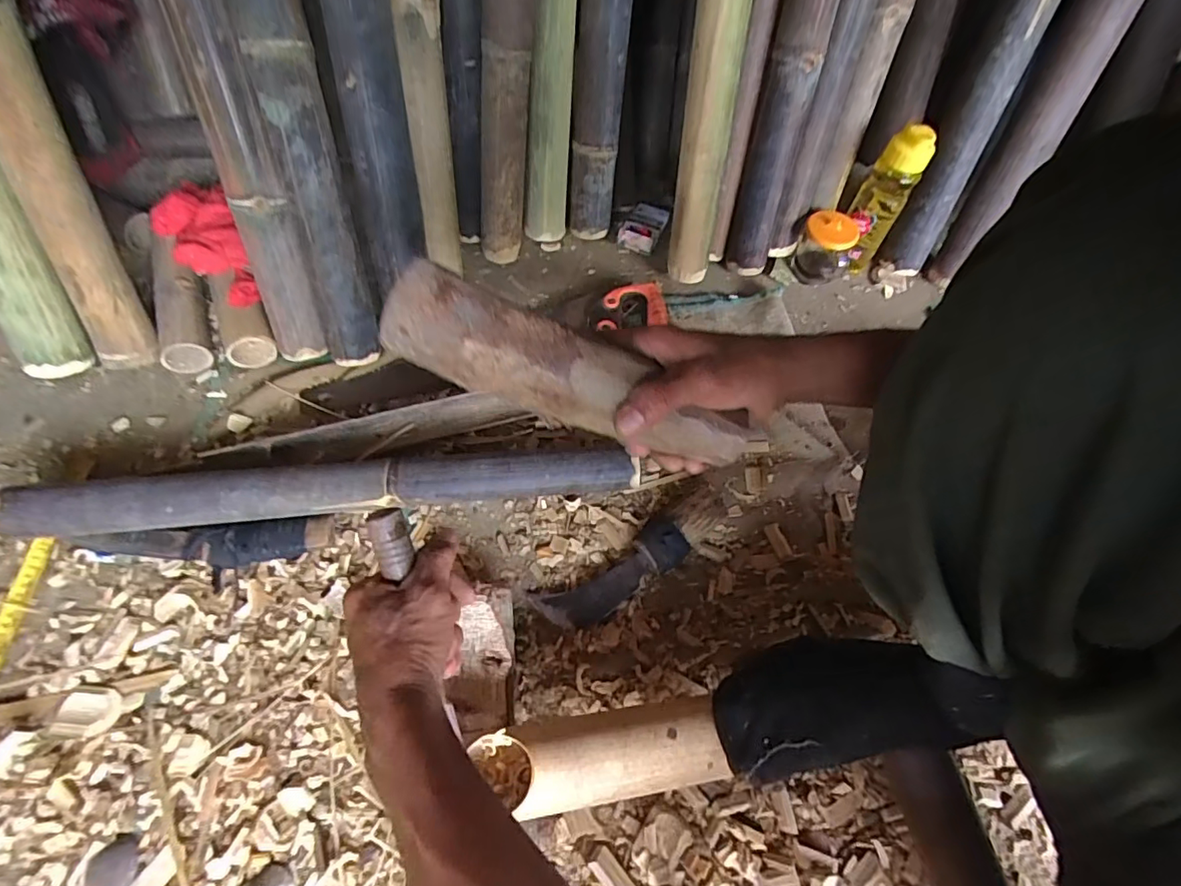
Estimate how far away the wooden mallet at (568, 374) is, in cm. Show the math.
Edges: (386, 297), (742, 456)
Real span ≈ 26.1 cm
Span in the image = √((742 − 386)² + (456 − 297)²) = 390 px
Focal length ≈ 530 px
Depth = focal length × real span ÷ span in the image = 530 × 26.1 ÷ 390 = 35.5 cm
